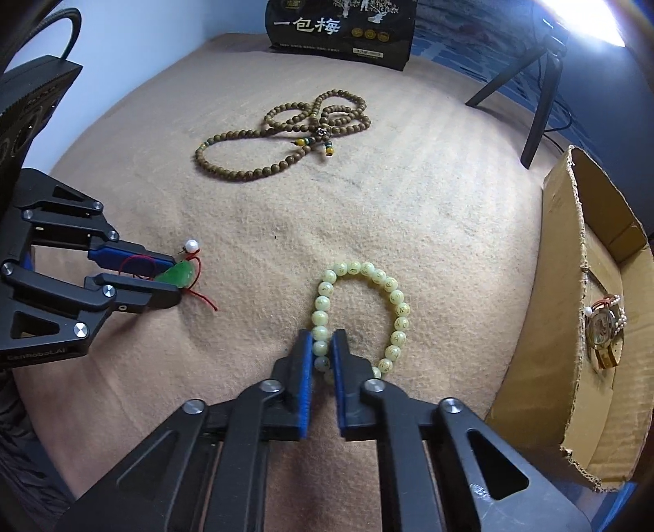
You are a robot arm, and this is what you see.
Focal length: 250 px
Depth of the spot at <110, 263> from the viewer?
about 4.2 inches
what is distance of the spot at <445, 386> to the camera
about 4.3 inches
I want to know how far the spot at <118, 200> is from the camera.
about 6.6 inches
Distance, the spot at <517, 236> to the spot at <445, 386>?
about 5.0 inches
